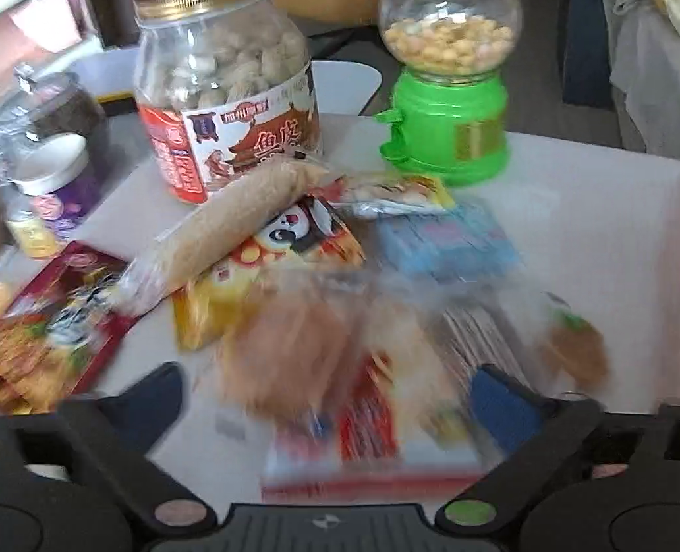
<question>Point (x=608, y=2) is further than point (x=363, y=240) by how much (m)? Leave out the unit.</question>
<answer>0.818</answer>
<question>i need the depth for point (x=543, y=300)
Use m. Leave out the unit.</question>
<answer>0.239</answer>
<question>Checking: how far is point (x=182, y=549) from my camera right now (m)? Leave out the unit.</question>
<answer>0.049</answer>
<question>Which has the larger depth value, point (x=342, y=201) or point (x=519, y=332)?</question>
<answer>point (x=342, y=201)</answer>
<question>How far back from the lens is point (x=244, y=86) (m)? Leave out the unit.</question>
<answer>0.262</answer>
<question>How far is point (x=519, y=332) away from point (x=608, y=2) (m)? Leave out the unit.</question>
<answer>1.331</answer>
